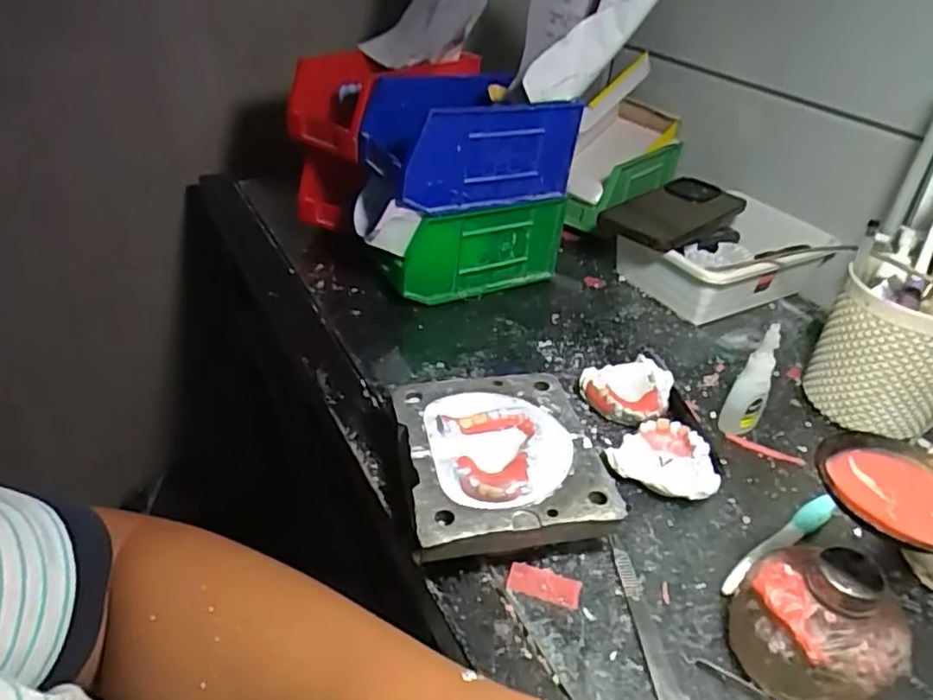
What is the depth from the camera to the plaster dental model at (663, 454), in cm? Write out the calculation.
Edge pixels: (609, 447), (713, 495)
True span across the line of sight: about 7.6 cm
Span in pixels = sqrt((713 - 609)^2 + (495 - 447)^2) = 115 px
Focal length: about 650 px
Distance from the camera = focal length * true span / span in pixels = 650 * 7.6 / 115 = 43.0 cm
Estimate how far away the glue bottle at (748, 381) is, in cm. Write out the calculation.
Edge pixels: (778, 323), (730, 435)
True span across the line of sight: about 8.6 cm
Span in pixels = sqrt((778 - 730)^2 + (435 - 323)^2) = 122 px
Distance from the camera = focal length * true span / span in pixels = 650 * 8.6 / 122 = 45.8 cm
